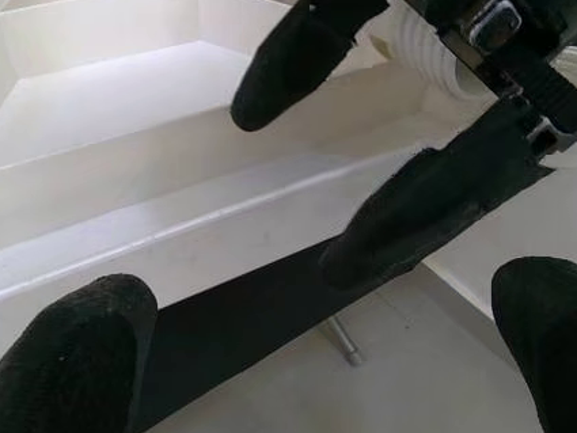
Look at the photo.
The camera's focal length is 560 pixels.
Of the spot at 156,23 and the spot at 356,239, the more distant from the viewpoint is the spot at 156,23.
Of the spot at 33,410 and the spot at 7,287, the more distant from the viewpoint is the spot at 7,287.
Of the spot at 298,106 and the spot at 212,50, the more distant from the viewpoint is the spot at 212,50.
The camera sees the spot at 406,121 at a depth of 10 inches.
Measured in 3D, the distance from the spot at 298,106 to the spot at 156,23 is 6 inches.
